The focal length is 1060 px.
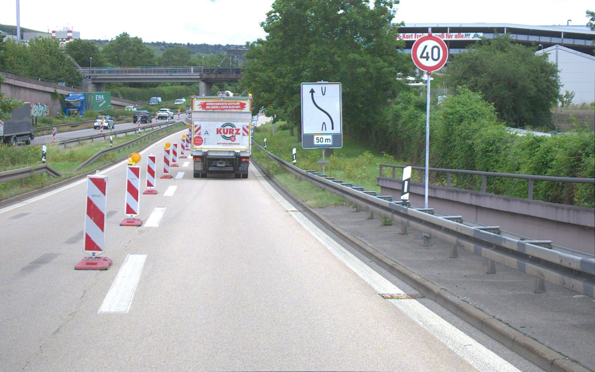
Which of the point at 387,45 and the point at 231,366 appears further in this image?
the point at 387,45

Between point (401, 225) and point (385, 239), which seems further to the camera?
point (401, 225)

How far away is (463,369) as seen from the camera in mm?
8095

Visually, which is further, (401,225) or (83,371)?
(401,225)

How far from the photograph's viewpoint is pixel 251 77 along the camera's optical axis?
75014mm

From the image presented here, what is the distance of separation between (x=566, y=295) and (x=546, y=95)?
61882 mm

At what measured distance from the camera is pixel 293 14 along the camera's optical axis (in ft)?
199

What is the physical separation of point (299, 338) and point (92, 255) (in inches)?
308

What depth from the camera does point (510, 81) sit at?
6777cm

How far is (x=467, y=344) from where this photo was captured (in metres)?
9.21

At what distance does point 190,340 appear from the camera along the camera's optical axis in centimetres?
922

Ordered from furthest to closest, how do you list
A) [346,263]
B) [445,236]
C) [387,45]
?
[387,45] > [346,263] > [445,236]

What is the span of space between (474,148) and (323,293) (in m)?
24.4

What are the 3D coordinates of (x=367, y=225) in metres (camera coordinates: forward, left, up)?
(22.15, -1.50, -0.89)

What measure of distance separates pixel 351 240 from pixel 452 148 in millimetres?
23321

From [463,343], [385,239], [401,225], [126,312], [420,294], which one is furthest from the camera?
[401,225]

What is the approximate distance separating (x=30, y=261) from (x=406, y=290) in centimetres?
582

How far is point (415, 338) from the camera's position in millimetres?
9458

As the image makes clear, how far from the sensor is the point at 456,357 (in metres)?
8.59

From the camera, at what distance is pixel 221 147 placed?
144ft

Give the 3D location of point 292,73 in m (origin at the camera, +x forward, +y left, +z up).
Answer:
(63.06, 0.19, 6.45)

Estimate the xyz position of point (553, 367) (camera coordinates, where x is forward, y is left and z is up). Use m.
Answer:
(7.81, -1.90, -1.36)

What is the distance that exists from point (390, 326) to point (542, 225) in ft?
15.9
